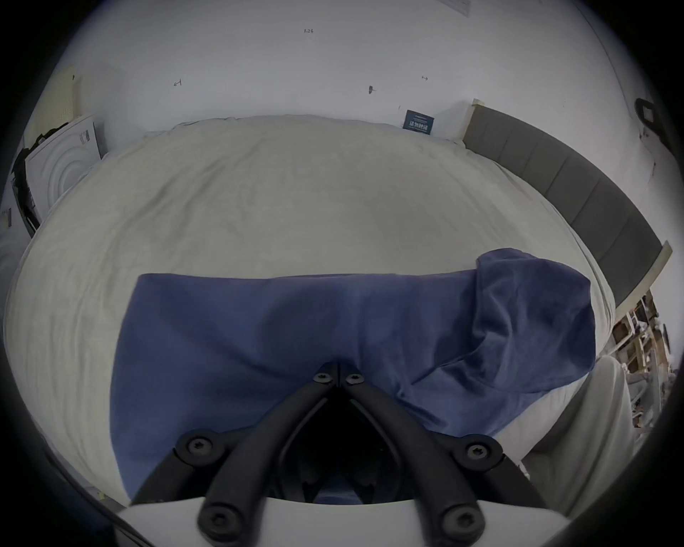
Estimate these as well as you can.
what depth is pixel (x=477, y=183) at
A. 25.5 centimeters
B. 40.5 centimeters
B
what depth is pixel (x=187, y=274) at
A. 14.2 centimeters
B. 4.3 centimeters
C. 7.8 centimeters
A
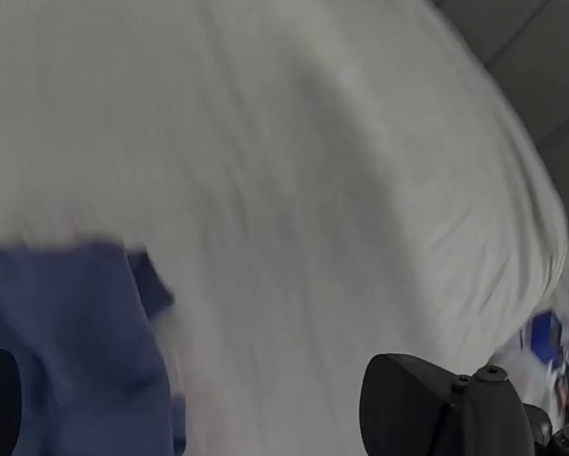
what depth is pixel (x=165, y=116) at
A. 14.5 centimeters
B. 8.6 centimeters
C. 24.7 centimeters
C
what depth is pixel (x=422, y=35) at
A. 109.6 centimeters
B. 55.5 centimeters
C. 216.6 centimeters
B
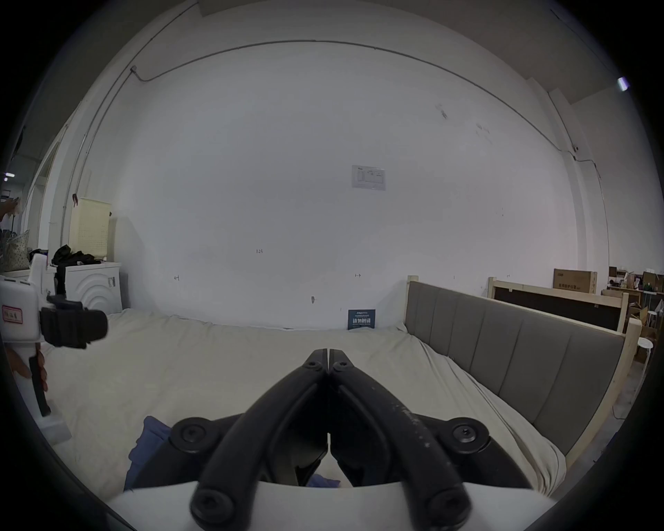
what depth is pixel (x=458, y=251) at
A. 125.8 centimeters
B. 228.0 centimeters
A
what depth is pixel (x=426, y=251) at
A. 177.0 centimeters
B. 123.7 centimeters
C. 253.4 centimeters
B
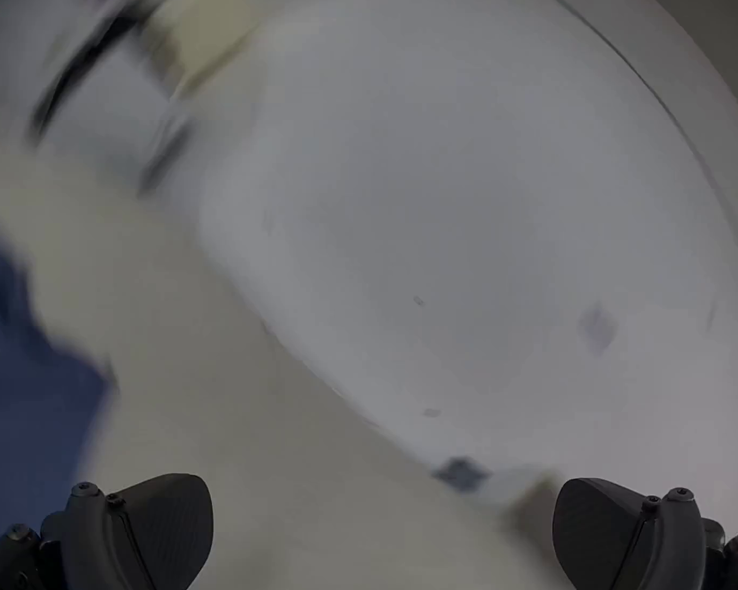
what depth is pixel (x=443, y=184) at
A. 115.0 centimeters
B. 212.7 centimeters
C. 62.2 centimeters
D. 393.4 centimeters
A
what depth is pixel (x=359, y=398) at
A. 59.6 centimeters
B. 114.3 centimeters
B
